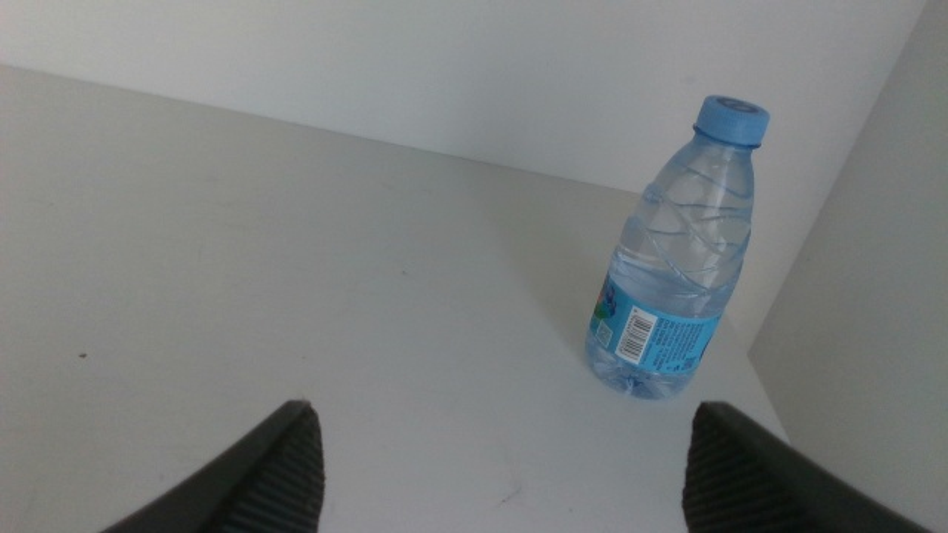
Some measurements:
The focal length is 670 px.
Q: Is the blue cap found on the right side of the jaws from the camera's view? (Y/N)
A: Y
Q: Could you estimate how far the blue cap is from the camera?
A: 31.7 cm
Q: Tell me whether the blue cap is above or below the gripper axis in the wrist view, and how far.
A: Up by 2.4 cm
